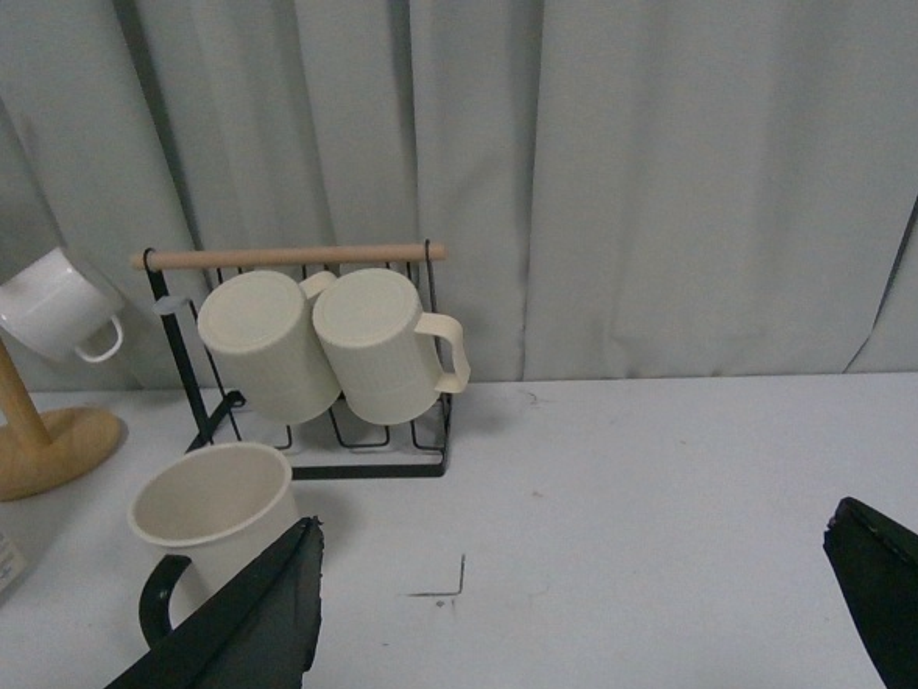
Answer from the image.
1. Estimate the distance from the camera to the cup near (376, 331). Roughly is fine.
It's roughly 16 inches from the lens.
2. Operator check: the cup near (376, 331) left or right of TCP?
The answer is left.
